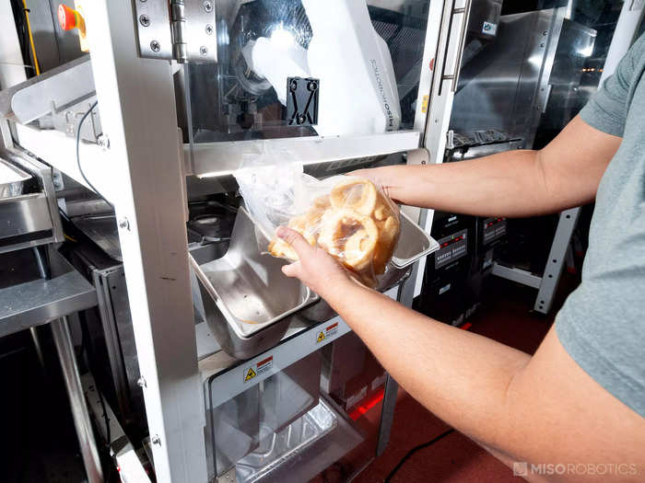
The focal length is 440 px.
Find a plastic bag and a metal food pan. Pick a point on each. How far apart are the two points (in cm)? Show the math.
Plastic bag: at (321, 213), depth ≈ 71.5 cm
Metal food pan: at (249, 294), depth ≈ 87.1 cm
Difference across the image ≈ 21.0 cm
Depth difference = 87.1 - 71.5 = 15.6 cm
Total distance = sqrt(difference across the image^2 + depth difference^2) = sqrt(21.0^2 + 15.6^2) = 26.2 cm
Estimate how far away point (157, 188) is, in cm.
54.7
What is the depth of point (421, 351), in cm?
55.8
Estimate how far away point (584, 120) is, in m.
0.823
